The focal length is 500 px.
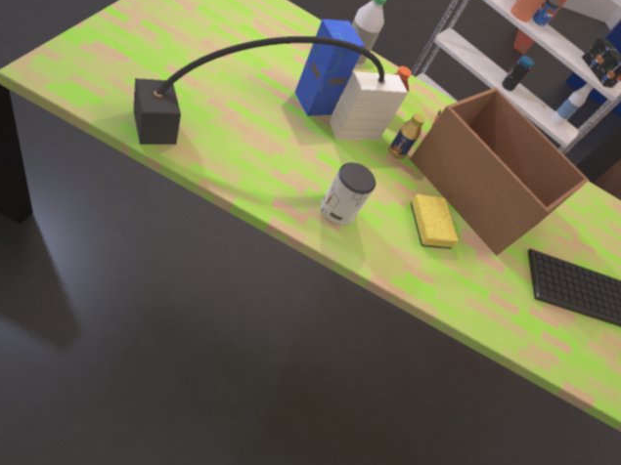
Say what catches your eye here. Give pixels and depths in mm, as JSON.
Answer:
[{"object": "box", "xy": [328, 69], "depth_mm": 1021}, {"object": "can", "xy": [347, 193], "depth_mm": 899}, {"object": "keyboard", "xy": [606, 299], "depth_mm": 1079}, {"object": "sponge", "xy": [433, 222], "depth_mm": 1019}]

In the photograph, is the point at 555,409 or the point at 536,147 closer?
the point at 536,147

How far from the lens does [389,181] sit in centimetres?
109.2

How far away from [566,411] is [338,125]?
161.0cm

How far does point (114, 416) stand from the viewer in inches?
57.68

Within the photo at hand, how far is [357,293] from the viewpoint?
1.946 meters

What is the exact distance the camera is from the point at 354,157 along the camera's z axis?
1098 millimetres

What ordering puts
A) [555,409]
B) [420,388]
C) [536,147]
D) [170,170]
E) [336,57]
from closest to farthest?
[170,170], [336,57], [536,147], [420,388], [555,409]

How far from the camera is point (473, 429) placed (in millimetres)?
1772

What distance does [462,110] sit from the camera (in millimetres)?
1087

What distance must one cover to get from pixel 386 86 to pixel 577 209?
0.643m

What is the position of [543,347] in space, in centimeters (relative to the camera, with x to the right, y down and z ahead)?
(46.9, 23.1, 96.6)

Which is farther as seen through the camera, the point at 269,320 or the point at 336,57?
the point at 269,320

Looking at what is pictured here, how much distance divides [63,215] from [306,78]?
109.0cm

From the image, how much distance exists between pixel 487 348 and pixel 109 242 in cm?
132.2

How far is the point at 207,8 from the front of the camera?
122.4 cm

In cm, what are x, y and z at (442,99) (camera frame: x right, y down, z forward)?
(36.3, -36.6, 134.0)

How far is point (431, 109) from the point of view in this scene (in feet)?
4.249
